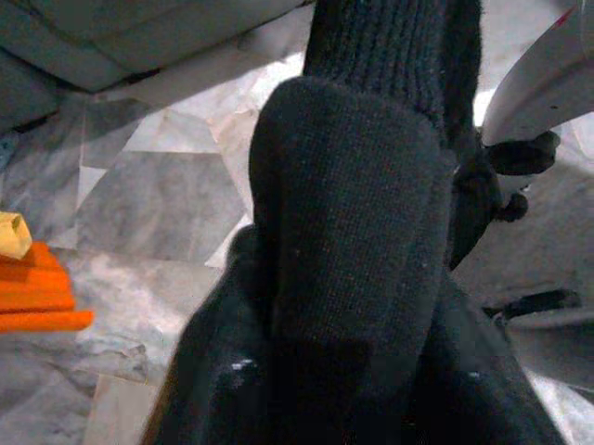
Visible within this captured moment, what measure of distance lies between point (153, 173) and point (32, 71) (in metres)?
0.389

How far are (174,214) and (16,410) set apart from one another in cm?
63.6

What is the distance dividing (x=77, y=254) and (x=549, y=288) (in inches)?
43.90

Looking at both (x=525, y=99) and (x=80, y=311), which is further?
(x=80, y=311)

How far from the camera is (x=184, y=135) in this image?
100.5cm

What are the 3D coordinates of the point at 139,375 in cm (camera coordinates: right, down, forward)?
(-37.7, 36.4, 88.5)

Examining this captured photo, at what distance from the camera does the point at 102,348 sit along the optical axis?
0.927 m

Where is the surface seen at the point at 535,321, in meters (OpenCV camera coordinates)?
(0.230, 0.096, 0.362)

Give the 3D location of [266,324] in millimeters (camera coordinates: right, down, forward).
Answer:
(-6, 18, 64)

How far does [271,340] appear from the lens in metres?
0.062

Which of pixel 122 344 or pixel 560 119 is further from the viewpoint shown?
pixel 122 344

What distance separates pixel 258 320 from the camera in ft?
0.211

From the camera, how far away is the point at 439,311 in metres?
0.066

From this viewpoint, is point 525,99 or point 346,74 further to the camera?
point 525,99

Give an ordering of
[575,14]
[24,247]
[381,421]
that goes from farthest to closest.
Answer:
[24,247], [575,14], [381,421]

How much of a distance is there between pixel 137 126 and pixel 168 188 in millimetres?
227

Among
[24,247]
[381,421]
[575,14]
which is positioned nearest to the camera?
[381,421]

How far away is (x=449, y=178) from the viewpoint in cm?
6.4

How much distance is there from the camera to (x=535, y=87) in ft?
1.145

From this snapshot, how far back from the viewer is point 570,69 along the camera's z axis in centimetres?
30.8

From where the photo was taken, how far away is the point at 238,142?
95.8cm

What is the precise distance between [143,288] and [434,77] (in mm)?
980

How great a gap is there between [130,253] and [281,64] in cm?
63.1
